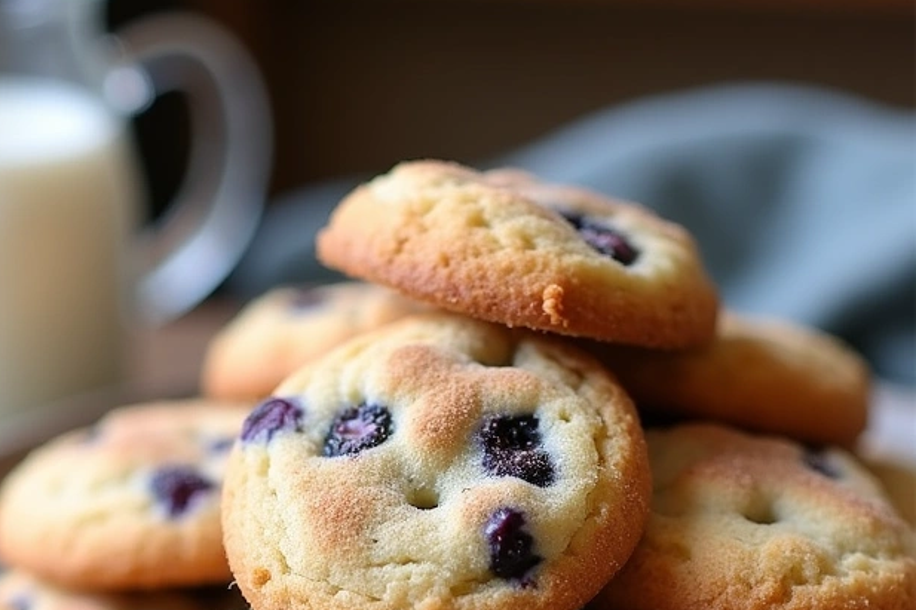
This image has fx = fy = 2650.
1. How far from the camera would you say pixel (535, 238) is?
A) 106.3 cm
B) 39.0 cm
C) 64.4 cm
B) 39.0 cm
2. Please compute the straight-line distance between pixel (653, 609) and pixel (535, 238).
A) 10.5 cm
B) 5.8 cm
B) 5.8 cm
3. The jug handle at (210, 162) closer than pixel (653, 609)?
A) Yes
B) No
B) No
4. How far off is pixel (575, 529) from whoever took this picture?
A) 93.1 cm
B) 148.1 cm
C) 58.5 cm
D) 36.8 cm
D) 36.8 cm
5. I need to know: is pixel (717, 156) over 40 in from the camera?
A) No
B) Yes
A) No
